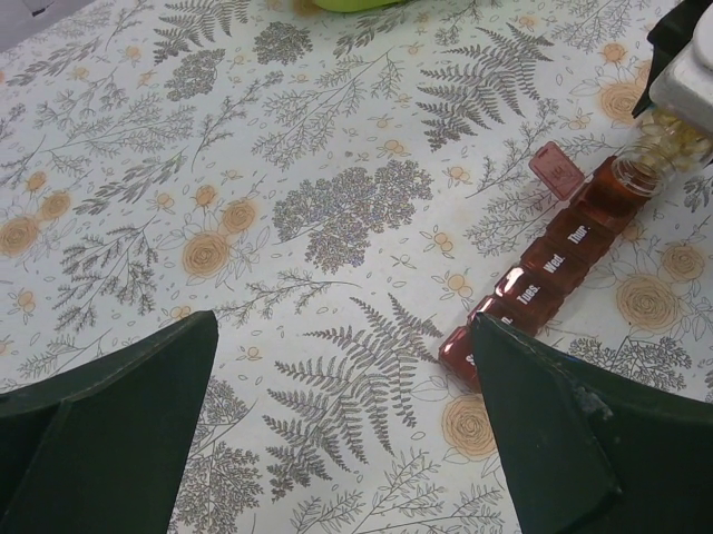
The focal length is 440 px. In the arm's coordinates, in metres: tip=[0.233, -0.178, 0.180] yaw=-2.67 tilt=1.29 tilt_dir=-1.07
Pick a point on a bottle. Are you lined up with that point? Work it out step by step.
Bottle: at (666, 149)
Going straight down, the gripper lands at: (369, 393)
Gap right in the picture ≈ 0.194 m
Gap up in the picture ≈ 0.139 m
Picture right, in the arm's axes = (cos(yaw), sin(yaw)) = (cos(-2.67), sin(-2.67)) = (-0.891, -0.454)
Picture up, in the arm's axes = (-sin(yaw), cos(yaw)) = (0.454, -0.891)
Move = gap right × picture right + gap up × picture up = 0.194 × (-0.891, -0.454) + 0.139 × (0.454, -0.891) = (-0.110, -0.212) m
Target = tip + move = (0.233, -0.178) + (-0.110, -0.212) = (0.123, -0.390) m
Distance to move = √((-0.110)² + (-0.212)²) = 0.239 m
Lined up (within 0.02 m)? 0.239 ≥ 0.02, so no
